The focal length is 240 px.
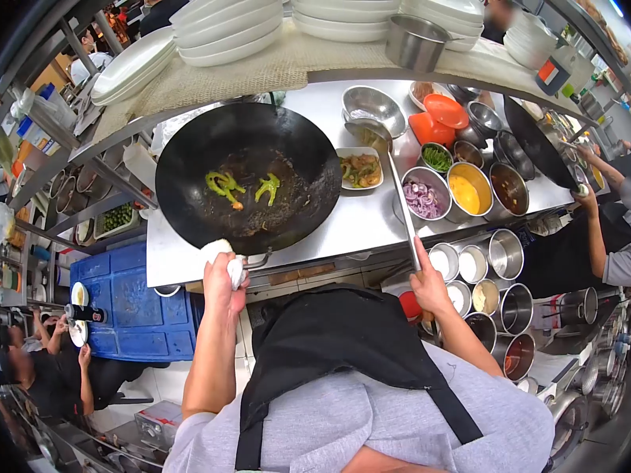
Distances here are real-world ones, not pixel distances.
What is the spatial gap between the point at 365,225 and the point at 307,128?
0.35 m

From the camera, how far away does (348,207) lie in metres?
0.75

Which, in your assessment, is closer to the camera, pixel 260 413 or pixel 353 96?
pixel 260 413

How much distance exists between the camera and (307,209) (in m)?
0.57

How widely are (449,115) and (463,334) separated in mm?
681

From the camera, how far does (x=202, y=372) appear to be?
31.6 centimetres

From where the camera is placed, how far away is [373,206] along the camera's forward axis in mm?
751

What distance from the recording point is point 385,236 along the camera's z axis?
77.0 centimetres

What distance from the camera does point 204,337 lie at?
0.34 meters

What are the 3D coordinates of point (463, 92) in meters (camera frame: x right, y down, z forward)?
(0.655, -0.651, 0.791)

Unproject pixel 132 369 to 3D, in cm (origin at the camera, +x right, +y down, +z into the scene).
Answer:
(-116.3, 82.7, 101.9)

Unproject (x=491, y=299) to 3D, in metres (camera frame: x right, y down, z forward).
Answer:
(0.652, 0.235, 0.703)

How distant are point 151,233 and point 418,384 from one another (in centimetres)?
85.9

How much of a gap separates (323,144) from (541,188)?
0.99 metres

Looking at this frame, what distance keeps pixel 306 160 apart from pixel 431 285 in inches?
17.23

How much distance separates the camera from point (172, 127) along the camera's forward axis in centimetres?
78.2

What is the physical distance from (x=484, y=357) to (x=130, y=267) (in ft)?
4.73

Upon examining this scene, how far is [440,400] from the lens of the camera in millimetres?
171

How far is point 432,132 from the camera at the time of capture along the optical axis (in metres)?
0.72
